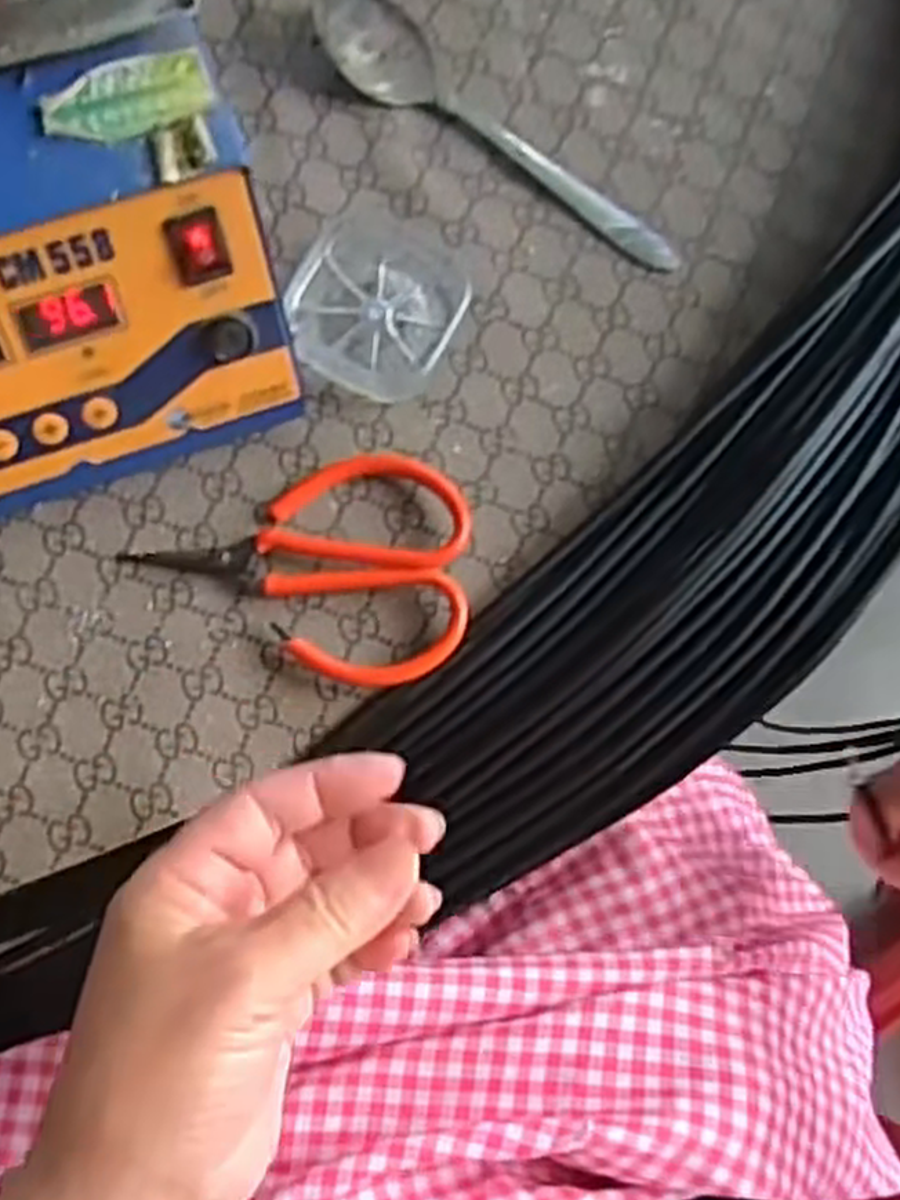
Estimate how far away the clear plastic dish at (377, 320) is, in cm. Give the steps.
Opposite edges: (413, 226), (330, 385)
Real span ≈ 6.5 cm
Span in pixels = sqrt((413 - 330)^2 + (385 - 226)^2) = 179 px
Focal length ≈ 1090 px
Depth = focal length * real span / span in pixels = 1090 * 6.5 / 179 = 39.6 cm
